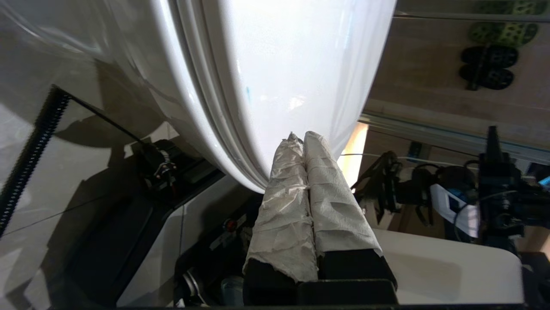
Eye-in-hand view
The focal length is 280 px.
1. How far away from the viewer does the point at (93,259) sit?
Depth: 479 mm.
2. Please report the distance between the lens and the point at (472,75).
1340 mm.
3. Is the point at (374,154) less than 2000 mm from the camera?
yes
4. distance camera the point at (75,297)
The point at (75,297) sits about 505 mm away.
